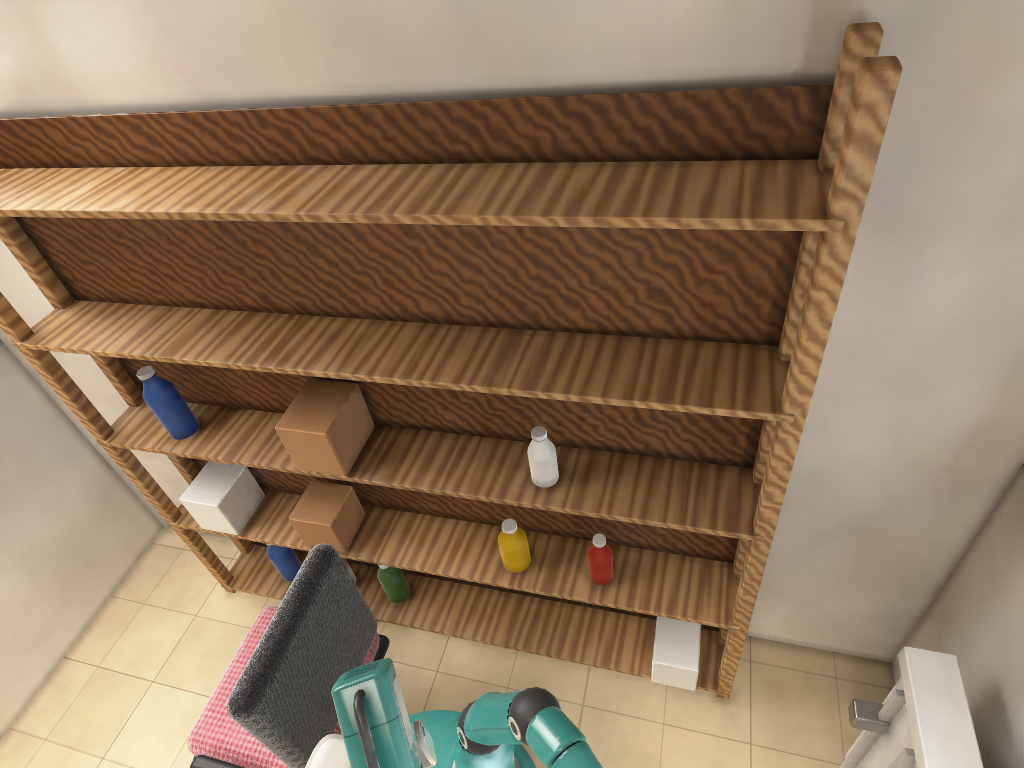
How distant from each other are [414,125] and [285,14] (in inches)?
13.05

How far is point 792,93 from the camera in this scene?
110.2 centimetres

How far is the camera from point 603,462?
1847 millimetres

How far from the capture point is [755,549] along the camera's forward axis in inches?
64.95

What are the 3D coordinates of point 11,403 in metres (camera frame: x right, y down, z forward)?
(-1.995, 0.078, 2.483)

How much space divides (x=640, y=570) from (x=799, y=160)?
142.8 centimetres

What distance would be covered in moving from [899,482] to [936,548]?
327mm

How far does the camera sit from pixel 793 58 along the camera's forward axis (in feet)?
3.59

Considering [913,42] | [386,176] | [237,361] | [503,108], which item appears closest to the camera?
[913,42]

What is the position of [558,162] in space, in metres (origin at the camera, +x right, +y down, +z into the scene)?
(0.097, -0.463, 1.303)

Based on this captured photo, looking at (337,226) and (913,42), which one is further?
(337,226)

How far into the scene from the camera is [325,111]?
1.36 metres

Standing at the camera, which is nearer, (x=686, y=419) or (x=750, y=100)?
(x=750, y=100)

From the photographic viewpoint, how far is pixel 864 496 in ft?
5.85

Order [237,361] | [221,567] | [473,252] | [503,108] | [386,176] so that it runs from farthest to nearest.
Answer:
1. [221,567]
2. [237,361]
3. [473,252]
4. [386,176]
5. [503,108]

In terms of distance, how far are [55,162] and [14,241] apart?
1.167 ft

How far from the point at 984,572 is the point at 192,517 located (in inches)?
107.62

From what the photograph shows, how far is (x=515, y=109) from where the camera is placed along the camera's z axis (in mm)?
1250

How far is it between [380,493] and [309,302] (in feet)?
2.97

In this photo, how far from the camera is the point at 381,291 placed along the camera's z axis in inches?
66.24

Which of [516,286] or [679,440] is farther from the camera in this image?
[679,440]

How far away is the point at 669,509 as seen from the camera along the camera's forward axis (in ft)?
5.57

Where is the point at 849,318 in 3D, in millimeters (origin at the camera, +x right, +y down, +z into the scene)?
(765, -148, 1411)
